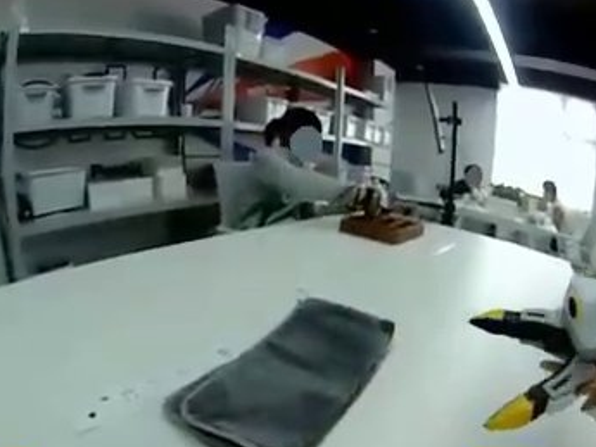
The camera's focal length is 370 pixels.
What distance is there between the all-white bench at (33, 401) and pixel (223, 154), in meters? 2.31
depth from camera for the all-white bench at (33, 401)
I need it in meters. 0.34
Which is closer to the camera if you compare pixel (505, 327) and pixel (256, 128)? pixel (505, 327)
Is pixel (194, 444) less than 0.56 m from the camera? Yes
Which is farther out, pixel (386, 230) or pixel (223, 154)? pixel (223, 154)
